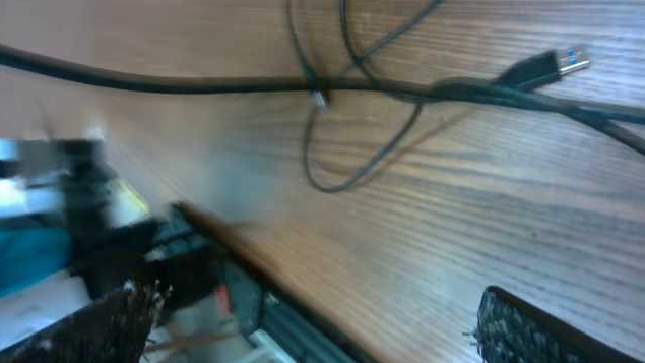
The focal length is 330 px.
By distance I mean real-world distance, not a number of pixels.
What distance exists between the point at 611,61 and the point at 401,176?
13.9 cm

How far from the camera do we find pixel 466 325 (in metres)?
0.24

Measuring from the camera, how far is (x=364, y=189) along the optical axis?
0.29 m

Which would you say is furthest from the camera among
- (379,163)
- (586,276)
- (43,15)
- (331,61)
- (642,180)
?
(43,15)

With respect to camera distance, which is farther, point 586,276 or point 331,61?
point 331,61

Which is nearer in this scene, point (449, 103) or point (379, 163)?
point (449, 103)

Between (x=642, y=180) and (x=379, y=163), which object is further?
(x=379, y=163)

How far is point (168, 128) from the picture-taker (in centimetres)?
53.9

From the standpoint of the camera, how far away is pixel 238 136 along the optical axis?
406 millimetres

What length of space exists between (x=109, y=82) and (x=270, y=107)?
559mm

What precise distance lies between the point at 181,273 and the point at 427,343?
27.0cm

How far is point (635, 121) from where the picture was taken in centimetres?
16.8

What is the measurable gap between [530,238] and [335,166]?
163 mm

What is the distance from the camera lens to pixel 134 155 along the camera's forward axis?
26.02 inches

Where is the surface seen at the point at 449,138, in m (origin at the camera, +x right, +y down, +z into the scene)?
(0.090, -0.030, 0.233)

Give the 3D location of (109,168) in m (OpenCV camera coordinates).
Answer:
(-0.518, -0.032, 0.791)

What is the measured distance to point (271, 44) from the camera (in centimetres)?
34.4

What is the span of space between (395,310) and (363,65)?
0.21 meters

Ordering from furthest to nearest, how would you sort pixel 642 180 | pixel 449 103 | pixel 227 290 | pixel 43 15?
pixel 43 15
pixel 227 290
pixel 449 103
pixel 642 180

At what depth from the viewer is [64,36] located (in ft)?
2.24

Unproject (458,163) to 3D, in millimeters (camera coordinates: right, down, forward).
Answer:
(95, -13, 230)

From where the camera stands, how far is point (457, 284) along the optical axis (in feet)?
0.79

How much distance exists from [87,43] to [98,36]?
0.087ft
